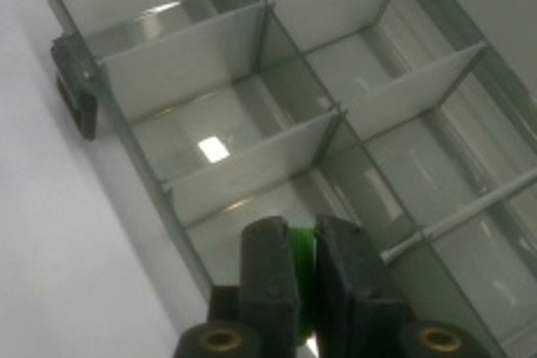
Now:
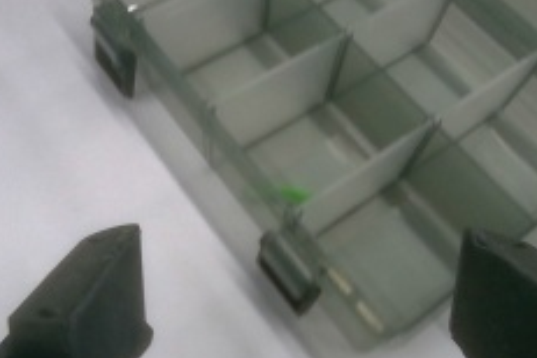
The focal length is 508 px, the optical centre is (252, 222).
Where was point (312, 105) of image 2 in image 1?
[296, 171]
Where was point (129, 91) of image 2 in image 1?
[89, 134]
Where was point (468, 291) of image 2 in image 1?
on the gripper
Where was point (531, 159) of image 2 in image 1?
[529, 260]
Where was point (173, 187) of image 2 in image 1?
[125, 249]
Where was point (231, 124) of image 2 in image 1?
[194, 198]
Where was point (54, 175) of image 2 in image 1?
out of view
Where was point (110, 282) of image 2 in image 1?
on the gripper
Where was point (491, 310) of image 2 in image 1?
on the gripper
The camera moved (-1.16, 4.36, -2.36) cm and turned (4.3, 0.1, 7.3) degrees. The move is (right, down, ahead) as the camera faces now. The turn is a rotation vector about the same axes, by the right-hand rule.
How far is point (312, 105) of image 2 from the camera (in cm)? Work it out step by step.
In image 1: (296, 171)
Lens distortion: small
With the camera's turn undone = (296, 171) rotated by (-4.3, -0.1, -7.3) degrees = (291, 204)
Parallax in y = 204 - 105 = 99 px
Pixels from centre = 204 - 222 = -18 px
Depth = (focal length * move down - pixels from centre * move ahead) / parallax = (508 * 4.36 - (-18) * (-2.36)) / 99 = (2214.88 - 42.48) / 99 = 2172.4 / 99 = 21.9 cm
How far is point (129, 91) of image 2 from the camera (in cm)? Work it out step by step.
In image 1: (89, 134)
Lens distortion: small
With the camera's turn undone = (89, 134) rotated by (-4.3, -0.1, -7.3) degrees = (82, 194)
Parallax in y = 194 - 91 = 103 px
Pixels from centre = 194 - 222 = -28 px
Depth = (focal length * move down - pixels from centre * move ahead) / parallax = (508 * 4.36 - (-28) * (-2.36)) / 103 = (2214.88 - 66.08) / 103 = 2148.8 / 103 = 20.9 cm
